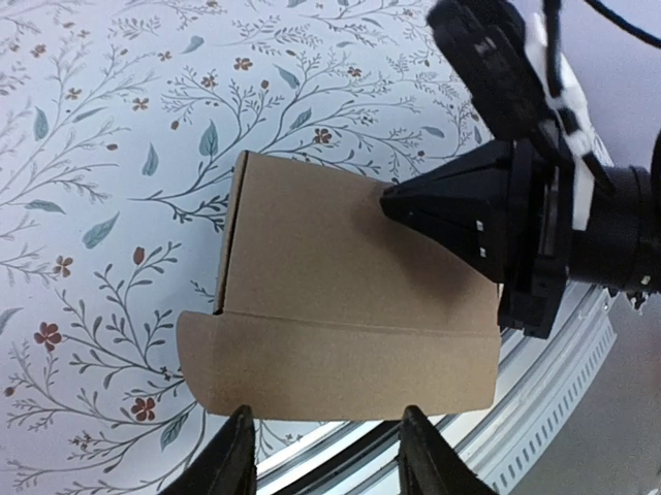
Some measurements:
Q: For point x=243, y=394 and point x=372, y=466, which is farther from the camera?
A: Comparing point x=243, y=394 with point x=372, y=466, the object at greater depth is point x=372, y=466.
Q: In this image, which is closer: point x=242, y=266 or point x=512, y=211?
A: Of the two, point x=242, y=266 and point x=512, y=211, the one nearest the camera is point x=512, y=211.
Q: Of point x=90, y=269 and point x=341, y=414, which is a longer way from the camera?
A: Of point x=90, y=269 and point x=341, y=414, the more remote from the camera is point x=90, y=269.
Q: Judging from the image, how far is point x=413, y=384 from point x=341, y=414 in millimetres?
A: A string stretched from point x=413, y=384 to point x=341, y=414 would measure 44mm.
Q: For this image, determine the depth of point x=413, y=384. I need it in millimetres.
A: Point x=413, y=384 has a depth from the camera of 178mm.
